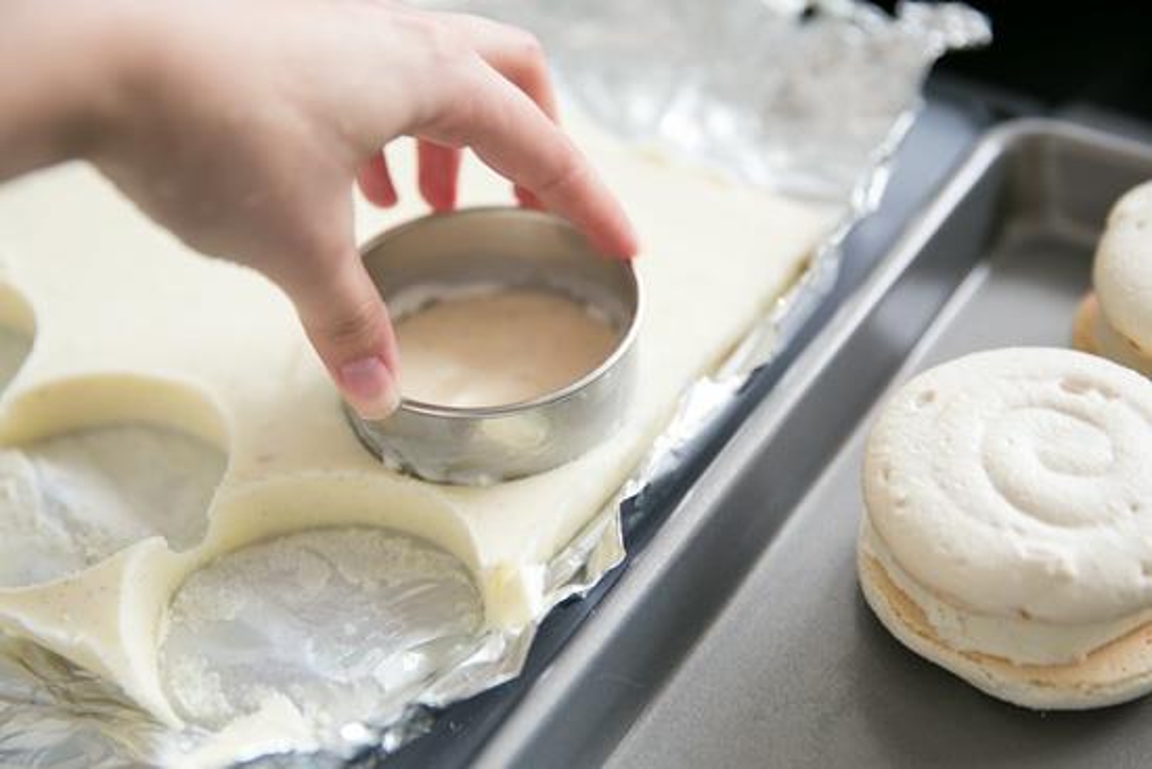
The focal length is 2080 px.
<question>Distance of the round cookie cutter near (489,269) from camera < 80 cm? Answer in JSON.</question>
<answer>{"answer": true}</answer>
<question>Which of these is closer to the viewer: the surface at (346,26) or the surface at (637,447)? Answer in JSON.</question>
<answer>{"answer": "surface at (346,26)"}</answer>
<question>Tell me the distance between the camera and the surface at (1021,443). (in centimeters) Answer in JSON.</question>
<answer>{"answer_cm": 44.9}</answer>
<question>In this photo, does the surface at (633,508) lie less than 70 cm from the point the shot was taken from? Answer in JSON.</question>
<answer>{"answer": true}</answer>
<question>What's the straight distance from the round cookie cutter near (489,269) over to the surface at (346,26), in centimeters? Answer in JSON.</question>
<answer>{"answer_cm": 12.2}</answer>
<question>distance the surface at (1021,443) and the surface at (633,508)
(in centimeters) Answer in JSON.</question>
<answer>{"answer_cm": 8.9}</answer>
